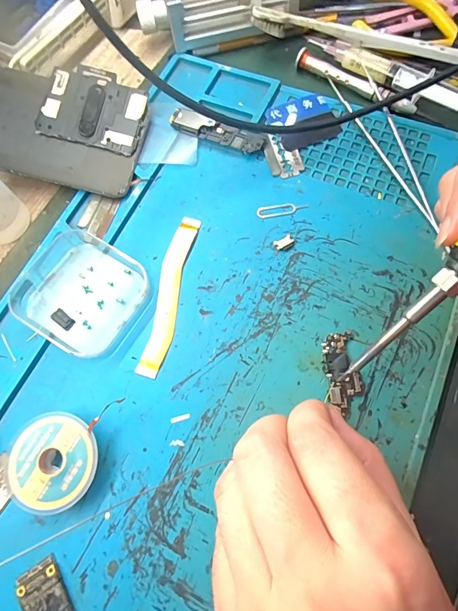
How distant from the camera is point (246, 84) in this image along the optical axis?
0.270 m

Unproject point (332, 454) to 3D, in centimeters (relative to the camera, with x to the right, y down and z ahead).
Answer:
(3.6, 5.2, 12.6)

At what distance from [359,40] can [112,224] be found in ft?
0.713

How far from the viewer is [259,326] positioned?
8.15 inches

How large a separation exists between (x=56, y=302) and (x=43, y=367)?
0.038 meters

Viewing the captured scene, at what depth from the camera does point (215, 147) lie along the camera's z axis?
25.0cm

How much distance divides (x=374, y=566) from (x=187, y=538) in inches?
3.93

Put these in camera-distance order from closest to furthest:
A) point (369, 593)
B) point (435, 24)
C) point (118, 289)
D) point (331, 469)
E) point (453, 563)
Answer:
1. point (369, 593)
2. point (331, 469)
3. point (453, 563)
4. point (118, 289)
5. point (435, 24)

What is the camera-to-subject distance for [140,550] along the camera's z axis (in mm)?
172

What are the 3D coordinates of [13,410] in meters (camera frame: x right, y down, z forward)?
(-0.118, 0.058, 0.198)

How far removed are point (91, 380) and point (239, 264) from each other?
0.358 ft

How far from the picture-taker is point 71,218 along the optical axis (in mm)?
236

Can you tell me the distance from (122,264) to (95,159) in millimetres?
80

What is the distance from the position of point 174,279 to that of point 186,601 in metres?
0.161

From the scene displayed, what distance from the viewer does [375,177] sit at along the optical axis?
0.236 meters

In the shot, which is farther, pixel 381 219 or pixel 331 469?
pixel 381 219

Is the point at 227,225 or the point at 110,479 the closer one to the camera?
the point at 110,479

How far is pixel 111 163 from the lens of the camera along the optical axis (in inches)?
9.59

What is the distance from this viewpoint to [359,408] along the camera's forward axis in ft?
0.618

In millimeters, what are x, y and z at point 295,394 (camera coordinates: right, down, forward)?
(36, 48, 193)

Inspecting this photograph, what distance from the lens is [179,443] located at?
0.188 metres

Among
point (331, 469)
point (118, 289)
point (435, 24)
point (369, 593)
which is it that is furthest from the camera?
point (435, 24)

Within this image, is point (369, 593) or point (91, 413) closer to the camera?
point (369, 593)
